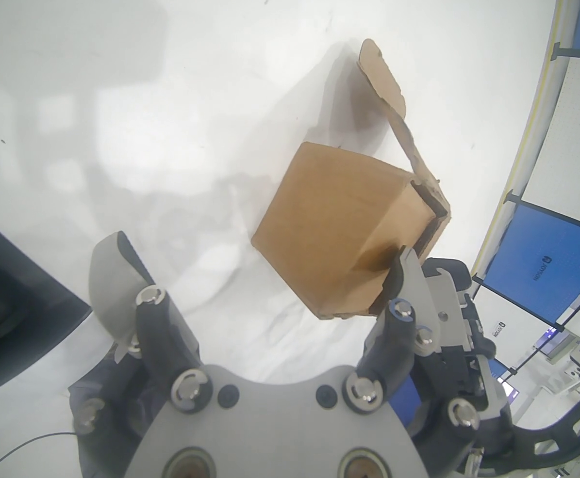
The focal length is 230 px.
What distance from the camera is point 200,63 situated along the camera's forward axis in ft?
0.346

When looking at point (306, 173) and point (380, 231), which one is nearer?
point (380, 231)

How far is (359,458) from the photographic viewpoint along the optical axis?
49 mm

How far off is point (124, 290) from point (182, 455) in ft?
0.198

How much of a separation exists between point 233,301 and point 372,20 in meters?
0.223

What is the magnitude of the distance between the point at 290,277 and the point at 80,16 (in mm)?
152

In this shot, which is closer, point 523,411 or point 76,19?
point 76,19

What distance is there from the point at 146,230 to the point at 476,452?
26.3 cm

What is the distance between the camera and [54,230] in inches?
4.12

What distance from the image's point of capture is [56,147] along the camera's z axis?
3.57 inches

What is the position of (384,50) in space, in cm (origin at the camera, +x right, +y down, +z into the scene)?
(6.6, -13.1, 15.6)

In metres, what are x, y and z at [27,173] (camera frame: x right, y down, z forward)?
(-0.114, -0.028, 0.089)

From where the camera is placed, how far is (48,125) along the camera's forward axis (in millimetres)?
86

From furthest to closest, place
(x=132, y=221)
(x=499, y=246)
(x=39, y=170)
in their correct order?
(x=499, y=246) > (x=132, y=221) > (x=39, y=170)

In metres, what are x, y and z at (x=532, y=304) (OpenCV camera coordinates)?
(3.125, 0.849, 2.876)

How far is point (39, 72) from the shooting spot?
7.6 cm

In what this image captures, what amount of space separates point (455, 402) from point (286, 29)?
0.579 ft

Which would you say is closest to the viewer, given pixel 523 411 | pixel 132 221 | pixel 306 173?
pixel 132 221

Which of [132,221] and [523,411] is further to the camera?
[523,411]

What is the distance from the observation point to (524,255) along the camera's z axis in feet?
8.973

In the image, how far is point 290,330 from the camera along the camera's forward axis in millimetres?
268

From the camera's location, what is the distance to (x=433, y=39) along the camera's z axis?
17.4 cm

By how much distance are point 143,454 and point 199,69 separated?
143 millimetres
